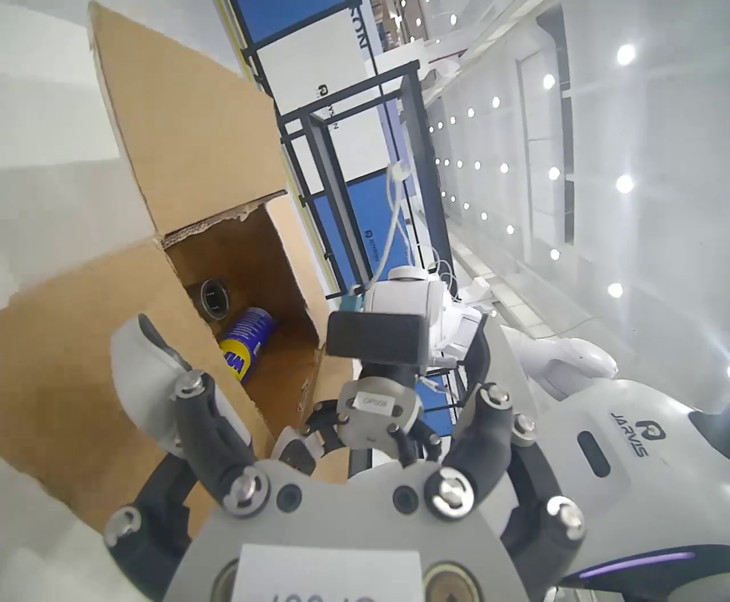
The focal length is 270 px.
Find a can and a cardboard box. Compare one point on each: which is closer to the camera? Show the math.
Can: pixel (242, 345), depth ~ 36.4 cm
Cardboard box: pixel (196, 130), depth ~ 18.9 cm
Depths: 18.9 < 36.4
Closer: cardboard box
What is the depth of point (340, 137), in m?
2.682
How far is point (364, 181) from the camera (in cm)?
286.0
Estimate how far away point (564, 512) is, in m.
0.061
